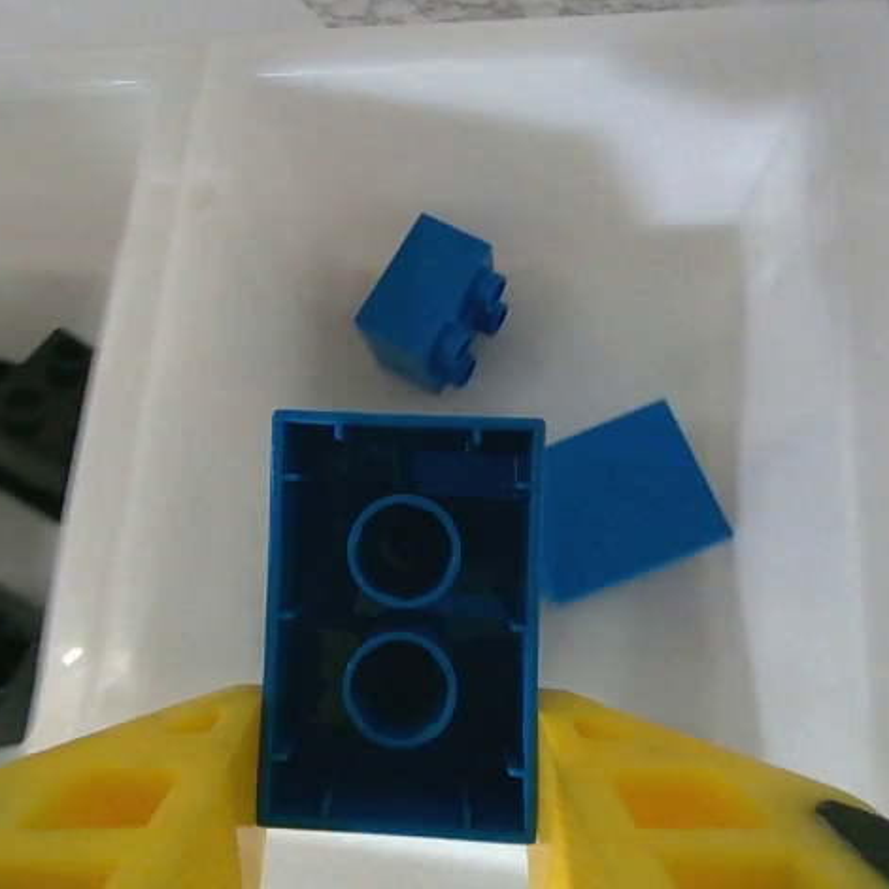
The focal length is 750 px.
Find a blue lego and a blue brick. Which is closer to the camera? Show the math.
Blue lego: at (402, 601), depth: about 9.1 cm
Blue brick: at (629, 501), depth: about 15.1 cm
Depths: 9.1 < 15.1
Closer: blue lego
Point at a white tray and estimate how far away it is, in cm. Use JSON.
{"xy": [680, 182], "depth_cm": 15.7}
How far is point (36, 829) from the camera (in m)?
0.060
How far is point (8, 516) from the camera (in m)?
0.214
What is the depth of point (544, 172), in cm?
15.7
